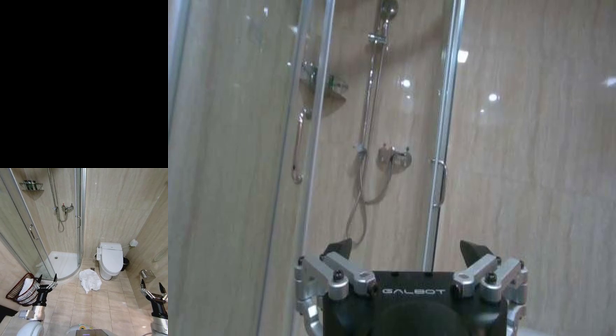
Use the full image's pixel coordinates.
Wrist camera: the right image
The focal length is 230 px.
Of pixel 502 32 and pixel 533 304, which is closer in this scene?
pixel 533 304

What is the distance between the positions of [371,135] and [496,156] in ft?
2.402

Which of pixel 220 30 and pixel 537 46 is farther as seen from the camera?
pixel 537 46

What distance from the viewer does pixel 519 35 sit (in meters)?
1.346

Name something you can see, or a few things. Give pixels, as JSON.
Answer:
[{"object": "shower glass", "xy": [251, 140]}]

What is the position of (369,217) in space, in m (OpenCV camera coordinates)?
(-0.145, 0.207, 1.341)

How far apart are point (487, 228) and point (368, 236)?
685 mm

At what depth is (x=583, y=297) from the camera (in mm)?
1218

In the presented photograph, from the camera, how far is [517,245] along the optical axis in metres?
1.274

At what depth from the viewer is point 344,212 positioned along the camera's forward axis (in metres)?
1.356

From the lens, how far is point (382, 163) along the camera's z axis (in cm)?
135.7

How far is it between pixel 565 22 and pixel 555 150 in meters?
0.570

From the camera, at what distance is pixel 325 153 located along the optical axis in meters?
1.392

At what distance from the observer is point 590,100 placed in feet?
4.195

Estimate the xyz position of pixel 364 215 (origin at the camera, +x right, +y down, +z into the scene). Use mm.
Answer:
(-170, 198, 1344)

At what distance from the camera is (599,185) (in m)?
1.240

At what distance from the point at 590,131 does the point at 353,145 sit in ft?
4.427

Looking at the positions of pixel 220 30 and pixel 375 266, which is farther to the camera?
pixel 375 266
